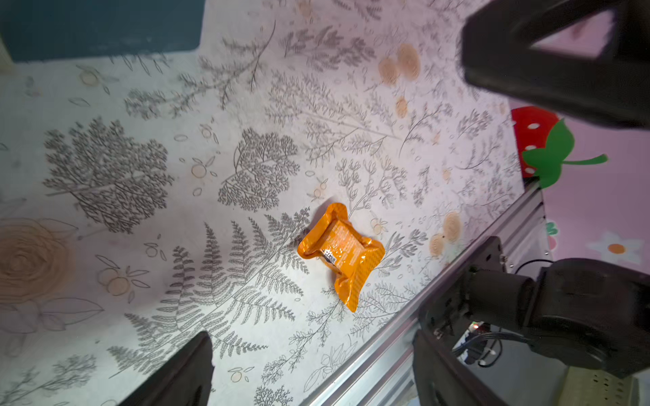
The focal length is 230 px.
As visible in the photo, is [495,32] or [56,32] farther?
[56,32]

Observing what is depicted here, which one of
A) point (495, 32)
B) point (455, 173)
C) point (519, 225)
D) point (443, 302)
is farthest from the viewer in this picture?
point (519, 225)

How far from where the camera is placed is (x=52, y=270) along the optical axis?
0.399 feet

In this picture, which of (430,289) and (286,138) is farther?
(430,289)

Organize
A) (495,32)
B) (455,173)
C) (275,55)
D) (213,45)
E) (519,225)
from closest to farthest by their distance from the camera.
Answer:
1. (495,32)
2. (213,45)
3. (275,55)
4. (455,173)
5. (519,225)

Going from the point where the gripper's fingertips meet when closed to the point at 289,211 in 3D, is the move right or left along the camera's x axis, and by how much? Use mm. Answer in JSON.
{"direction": "left", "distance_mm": 22}

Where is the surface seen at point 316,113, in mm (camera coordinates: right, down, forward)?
(0, -80, 199)

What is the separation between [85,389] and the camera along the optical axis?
0.127 m

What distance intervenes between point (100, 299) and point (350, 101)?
231 millimetres

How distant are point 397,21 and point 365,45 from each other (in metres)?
0.062

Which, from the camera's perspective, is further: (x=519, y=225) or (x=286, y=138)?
(x=519, y=225)

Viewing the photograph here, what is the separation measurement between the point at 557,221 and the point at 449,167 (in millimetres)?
338

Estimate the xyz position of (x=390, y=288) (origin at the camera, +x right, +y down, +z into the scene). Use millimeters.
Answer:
(78, 78, 241)

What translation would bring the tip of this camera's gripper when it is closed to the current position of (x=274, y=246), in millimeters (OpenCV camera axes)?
(-33, -24, 85)

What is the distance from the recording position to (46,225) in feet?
0.396

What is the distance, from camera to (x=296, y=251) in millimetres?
189

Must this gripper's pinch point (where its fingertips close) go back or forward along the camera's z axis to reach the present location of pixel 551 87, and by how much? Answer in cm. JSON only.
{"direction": "back", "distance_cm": 2.9}

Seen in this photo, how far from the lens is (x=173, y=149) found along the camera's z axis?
14.8 centimetres

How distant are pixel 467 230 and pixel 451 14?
0.888 ft

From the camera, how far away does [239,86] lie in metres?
0.168

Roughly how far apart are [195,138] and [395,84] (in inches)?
8.19

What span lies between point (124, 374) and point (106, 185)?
0.106m

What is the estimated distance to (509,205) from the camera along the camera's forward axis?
1.239 ft

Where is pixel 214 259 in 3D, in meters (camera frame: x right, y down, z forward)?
(-0.072, 0.032, 0.160)

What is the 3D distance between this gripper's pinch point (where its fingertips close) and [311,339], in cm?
11.3

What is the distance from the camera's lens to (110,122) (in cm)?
13.3

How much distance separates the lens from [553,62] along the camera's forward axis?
0.218 feet
